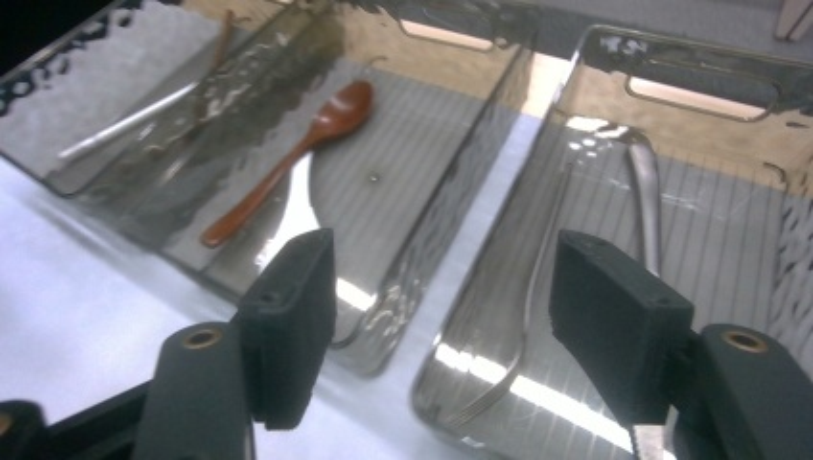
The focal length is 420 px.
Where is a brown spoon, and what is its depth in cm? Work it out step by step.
Pixel: (296, 160)
Edges: (211, 246), (371, 86)
Size in the image = √((371 - 211)² + (246 - 86)²) = 226 px
Real size ≈ 17.5 cm
Depth = focal length × real size / size in the image = 420 × 17.5 / 226 = 32.5 cm
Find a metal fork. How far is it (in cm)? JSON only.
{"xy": [512, 374], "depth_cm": 23.4}
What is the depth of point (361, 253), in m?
0.284
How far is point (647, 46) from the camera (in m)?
0.263
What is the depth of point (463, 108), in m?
0.342
